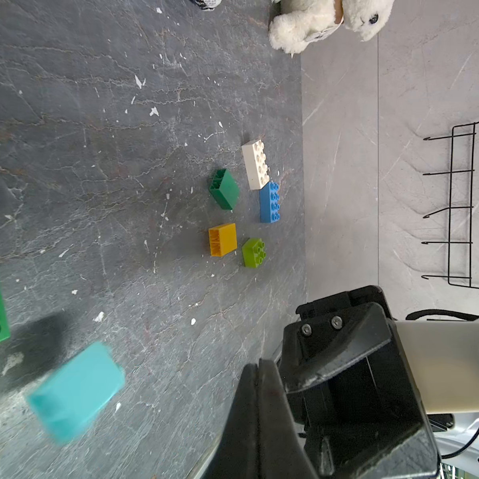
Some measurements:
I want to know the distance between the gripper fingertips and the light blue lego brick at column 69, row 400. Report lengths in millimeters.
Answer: Something like 125 millimeters.
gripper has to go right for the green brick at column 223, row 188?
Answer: No.
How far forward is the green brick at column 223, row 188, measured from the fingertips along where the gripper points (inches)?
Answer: 9.7 inches or so.
